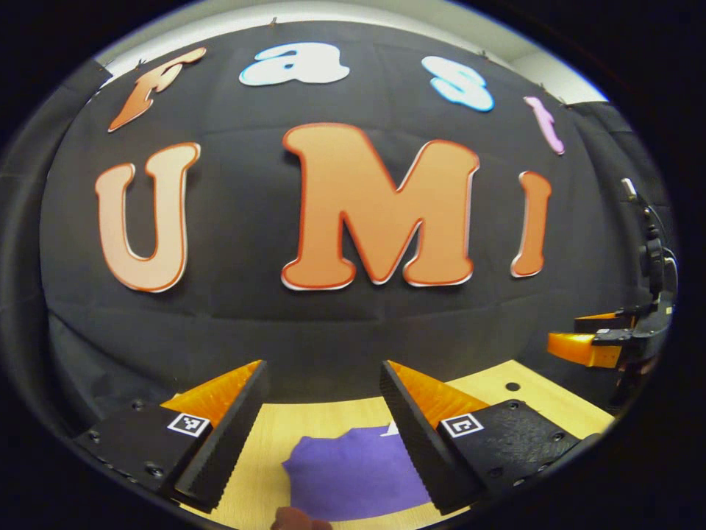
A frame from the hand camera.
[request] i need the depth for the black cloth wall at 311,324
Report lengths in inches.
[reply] 17.0 in
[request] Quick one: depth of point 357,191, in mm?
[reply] 376 mm
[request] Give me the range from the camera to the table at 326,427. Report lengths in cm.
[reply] 44.5 cm
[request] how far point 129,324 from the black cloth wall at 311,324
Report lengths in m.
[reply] 0.465 m
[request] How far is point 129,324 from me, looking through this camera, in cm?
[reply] 35.5 cm
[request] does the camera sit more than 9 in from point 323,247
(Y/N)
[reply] Y
